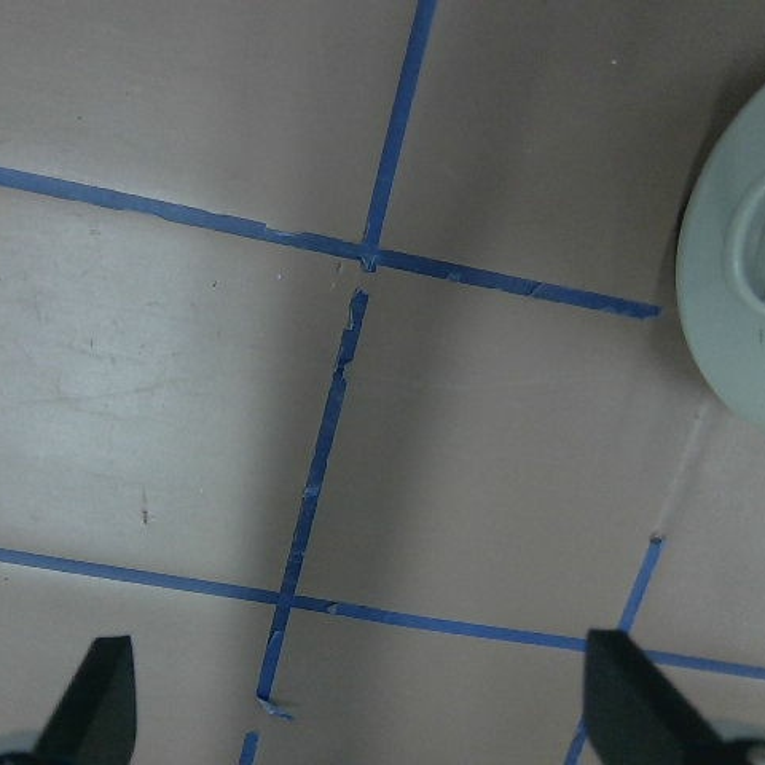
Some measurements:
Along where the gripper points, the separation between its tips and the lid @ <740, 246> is 20.0 cm.
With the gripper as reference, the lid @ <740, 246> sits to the right.
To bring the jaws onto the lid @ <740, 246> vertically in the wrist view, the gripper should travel 10.1 cm up.
